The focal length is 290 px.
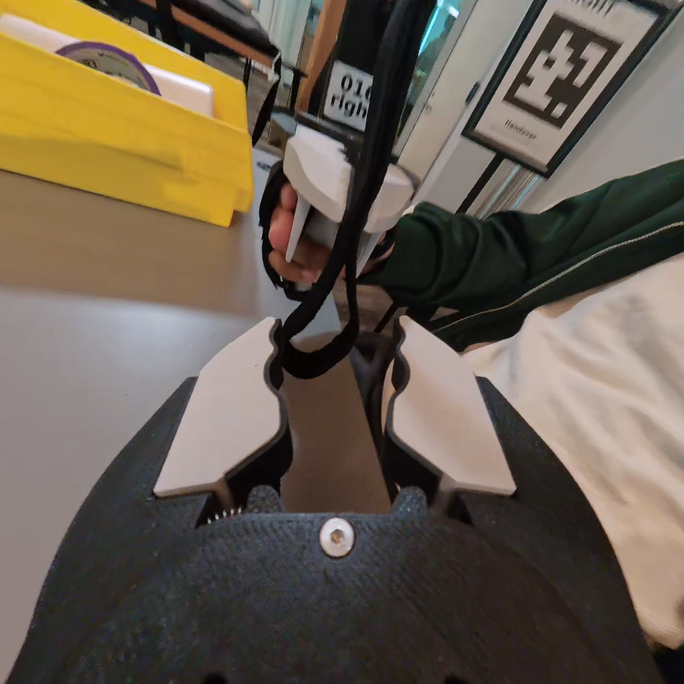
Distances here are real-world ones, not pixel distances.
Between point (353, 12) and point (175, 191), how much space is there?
0.213m

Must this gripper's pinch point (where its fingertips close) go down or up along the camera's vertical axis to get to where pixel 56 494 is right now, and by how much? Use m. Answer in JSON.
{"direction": "down", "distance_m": 0.079}

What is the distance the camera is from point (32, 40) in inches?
10.80

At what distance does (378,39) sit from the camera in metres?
0.169

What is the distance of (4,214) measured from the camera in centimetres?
21.7

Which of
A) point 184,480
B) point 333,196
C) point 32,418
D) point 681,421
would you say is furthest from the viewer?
point 681,421

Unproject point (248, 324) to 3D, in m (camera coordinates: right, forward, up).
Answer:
(-0.080, 0.246, 0.015)

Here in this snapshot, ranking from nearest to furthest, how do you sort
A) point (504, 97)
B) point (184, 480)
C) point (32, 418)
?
point (184, 480)
point (32, 418)
point (504, 97)

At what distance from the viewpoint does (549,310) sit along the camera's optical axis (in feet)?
0.990

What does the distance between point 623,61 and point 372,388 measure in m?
0.870

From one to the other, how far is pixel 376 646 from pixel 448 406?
54mm

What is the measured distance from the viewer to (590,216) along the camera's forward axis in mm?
315

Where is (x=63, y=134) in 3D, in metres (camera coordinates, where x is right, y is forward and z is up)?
(-0.225, 0.231, 0.168)

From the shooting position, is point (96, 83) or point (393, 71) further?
point (96, 83)

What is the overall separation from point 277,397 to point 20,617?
0.436 ft

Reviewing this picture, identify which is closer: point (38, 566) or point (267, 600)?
point (267, 600)

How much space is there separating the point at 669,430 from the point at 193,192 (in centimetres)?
43.1

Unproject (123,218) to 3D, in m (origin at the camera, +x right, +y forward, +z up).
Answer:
(-0.205, 0.269, 0.116)

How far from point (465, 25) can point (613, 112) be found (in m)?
1.720

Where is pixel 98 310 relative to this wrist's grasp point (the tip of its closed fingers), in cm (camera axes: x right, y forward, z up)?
(-16.7, 5.4, 1.3)

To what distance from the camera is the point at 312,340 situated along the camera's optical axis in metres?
0.265

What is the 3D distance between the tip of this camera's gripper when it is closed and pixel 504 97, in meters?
0.860

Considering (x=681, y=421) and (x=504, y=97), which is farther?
(x=504, y=97)

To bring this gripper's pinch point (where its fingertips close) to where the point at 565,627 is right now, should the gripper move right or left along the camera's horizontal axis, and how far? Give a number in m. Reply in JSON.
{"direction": "right", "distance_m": 0.033}

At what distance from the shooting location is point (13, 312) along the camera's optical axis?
0.175 metres

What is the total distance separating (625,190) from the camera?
300mm

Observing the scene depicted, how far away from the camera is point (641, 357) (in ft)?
0.691
